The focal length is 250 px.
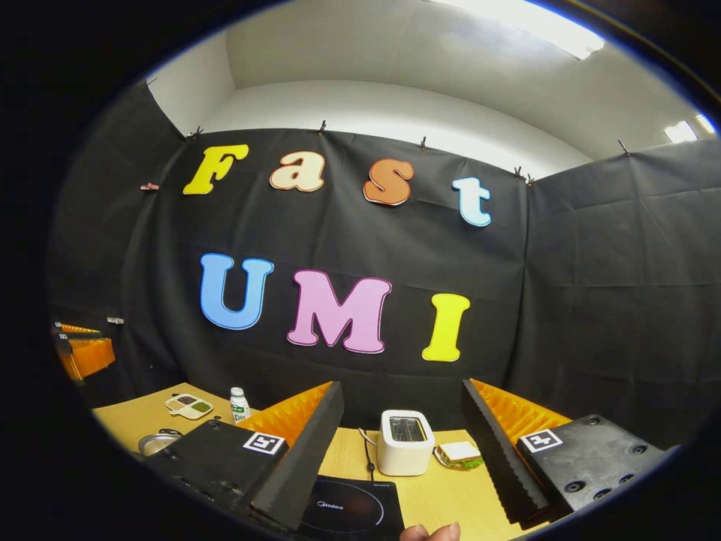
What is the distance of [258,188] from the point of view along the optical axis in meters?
0.960

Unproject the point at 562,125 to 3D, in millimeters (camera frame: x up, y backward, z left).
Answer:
(1669, -1291, -1839)

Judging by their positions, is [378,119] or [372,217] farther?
[378,119]

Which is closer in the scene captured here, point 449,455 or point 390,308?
point 449,455

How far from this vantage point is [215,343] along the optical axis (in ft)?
2.719

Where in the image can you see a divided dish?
(191, 406)

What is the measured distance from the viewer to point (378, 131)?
1230 mm

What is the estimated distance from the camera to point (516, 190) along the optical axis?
1090 mm

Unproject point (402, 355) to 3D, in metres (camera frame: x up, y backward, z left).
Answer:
(-0.374, -0.881, -0.156)

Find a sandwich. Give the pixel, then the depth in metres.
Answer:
(459, 453), 0.429 metres

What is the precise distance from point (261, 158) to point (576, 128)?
105.96 inches

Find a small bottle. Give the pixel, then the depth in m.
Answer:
[240,403], 0.537 m

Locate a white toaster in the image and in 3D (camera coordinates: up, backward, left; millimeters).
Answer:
(405, 442), at (-435, -402, -77)

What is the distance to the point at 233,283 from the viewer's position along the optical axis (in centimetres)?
88.3

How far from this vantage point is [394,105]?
1.344 m

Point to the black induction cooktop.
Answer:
[349, 511]

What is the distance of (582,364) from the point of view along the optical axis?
54.3 centimetres

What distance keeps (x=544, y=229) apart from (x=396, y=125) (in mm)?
1132

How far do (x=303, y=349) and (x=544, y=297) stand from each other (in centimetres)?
106.2

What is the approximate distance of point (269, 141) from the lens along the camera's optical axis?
3.357 ft

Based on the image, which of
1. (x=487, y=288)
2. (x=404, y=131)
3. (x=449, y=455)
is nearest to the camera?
(x=449, y=455)

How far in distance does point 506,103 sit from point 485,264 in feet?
6.515
